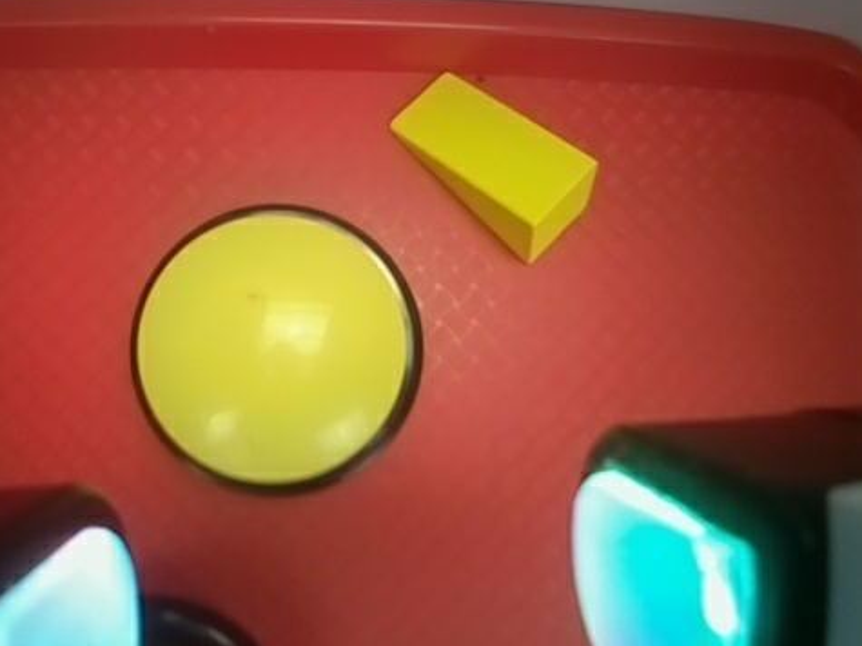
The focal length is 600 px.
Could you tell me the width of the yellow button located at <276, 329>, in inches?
2.9 inches.
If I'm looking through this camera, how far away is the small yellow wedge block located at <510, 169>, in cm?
18.2 centimetres.
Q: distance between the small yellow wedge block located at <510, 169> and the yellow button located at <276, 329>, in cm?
8.7 centimetres.
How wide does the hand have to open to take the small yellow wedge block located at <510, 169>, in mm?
32 millimetres.
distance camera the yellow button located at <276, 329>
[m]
0.154 metres.
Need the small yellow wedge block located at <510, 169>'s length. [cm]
6.4 centimetres.
